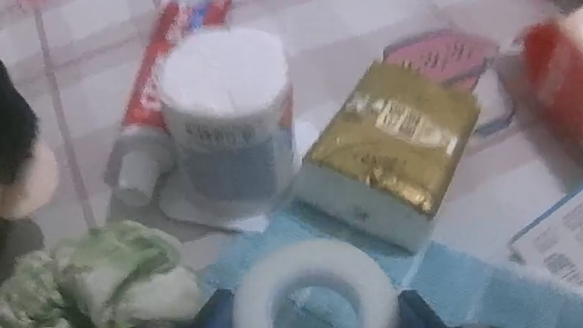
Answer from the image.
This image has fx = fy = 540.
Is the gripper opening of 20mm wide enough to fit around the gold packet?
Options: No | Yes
No
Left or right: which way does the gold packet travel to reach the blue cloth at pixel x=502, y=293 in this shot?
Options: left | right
right
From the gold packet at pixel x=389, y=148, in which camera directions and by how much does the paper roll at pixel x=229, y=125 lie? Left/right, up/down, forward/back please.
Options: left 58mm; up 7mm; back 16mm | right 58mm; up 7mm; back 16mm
left 58mm; up 7mm; back 16mm
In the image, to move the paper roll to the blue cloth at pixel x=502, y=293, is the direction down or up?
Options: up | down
down
